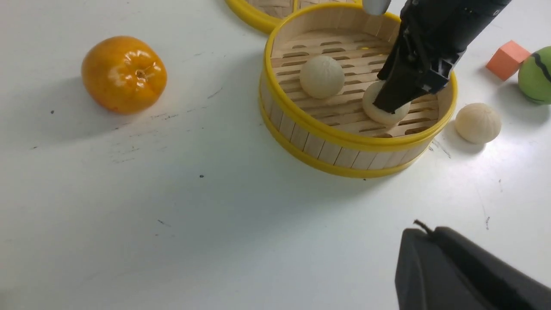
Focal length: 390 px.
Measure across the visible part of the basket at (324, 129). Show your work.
Real size ≈ 21.7 cm
Opposite edges: (281, 23), (416, 158)
Size in pixels = sqrt((416 - 281)^2 + (158 - 23)^2) = 191 px
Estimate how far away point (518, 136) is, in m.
0.505
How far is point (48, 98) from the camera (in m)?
0.427
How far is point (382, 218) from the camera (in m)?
0.402
